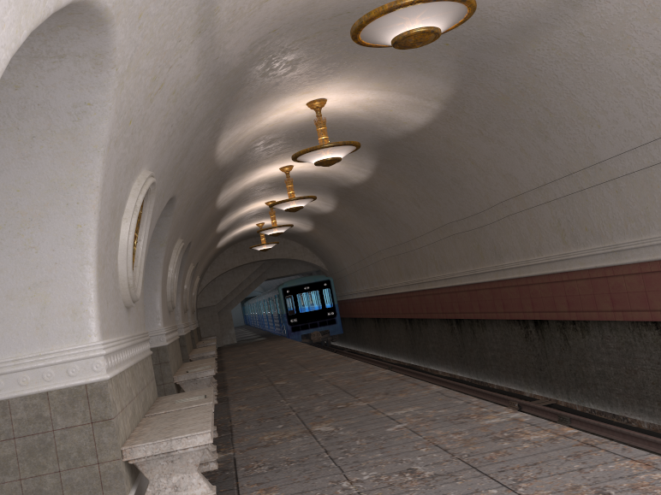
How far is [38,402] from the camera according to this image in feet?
16.1

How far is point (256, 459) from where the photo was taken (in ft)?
21.1

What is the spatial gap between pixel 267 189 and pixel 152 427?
12.6 metres

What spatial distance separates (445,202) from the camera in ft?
46.0

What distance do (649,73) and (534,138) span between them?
2605 millimetres

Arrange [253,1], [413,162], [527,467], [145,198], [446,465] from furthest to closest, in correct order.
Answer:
[413,162], [145,198], [253,1], [446,465], [527,467]

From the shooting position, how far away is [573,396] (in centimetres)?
1135

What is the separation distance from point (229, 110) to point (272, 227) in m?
11.0

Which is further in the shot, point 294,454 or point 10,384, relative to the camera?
point 294,454

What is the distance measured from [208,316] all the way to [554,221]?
22079mm

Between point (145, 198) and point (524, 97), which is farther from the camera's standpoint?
point (524, 97)

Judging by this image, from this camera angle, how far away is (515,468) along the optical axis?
15.5ft

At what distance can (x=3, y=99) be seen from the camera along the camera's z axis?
4.32 m

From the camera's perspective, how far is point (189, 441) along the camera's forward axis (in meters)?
5.09

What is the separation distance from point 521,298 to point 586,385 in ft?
6.21

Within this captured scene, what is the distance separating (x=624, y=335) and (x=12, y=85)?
7.93 m

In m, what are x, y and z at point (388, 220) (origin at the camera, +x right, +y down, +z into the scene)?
(1.36, -0.63, 18.08)

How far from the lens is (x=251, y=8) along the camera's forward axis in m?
6.25

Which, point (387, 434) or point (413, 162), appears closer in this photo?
point (387, 434)

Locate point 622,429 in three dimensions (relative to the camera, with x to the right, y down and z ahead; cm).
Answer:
(322, 201, 859)

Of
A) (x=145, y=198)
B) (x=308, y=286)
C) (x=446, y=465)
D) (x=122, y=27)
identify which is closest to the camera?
(x=122, y=27)

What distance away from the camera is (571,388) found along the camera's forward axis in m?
11.4

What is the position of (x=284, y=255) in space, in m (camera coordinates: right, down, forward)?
(-1.81, 0.30, 29.93)
